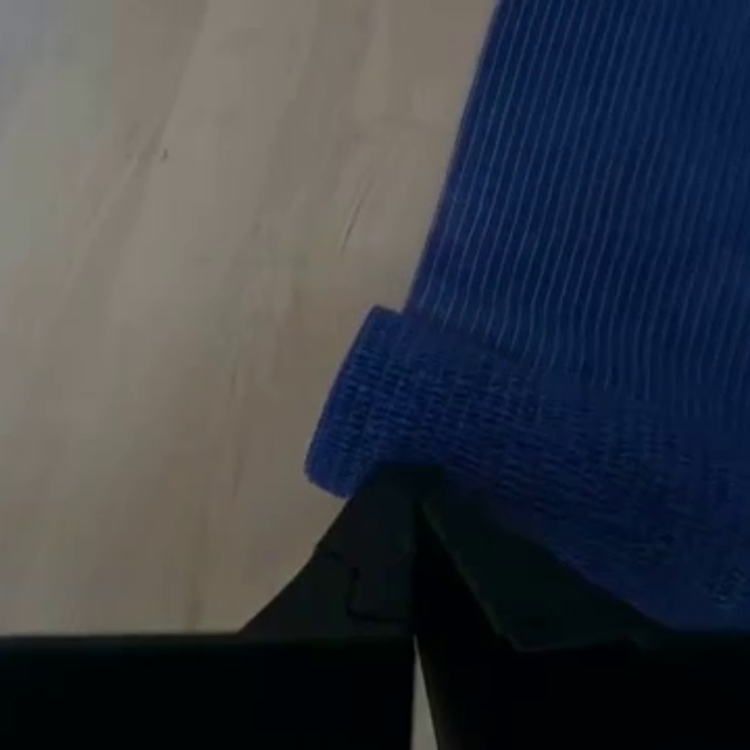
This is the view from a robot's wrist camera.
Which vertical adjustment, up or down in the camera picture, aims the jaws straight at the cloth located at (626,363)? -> up
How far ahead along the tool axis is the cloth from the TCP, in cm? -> 3.2
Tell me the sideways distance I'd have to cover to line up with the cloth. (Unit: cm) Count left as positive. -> -4.5
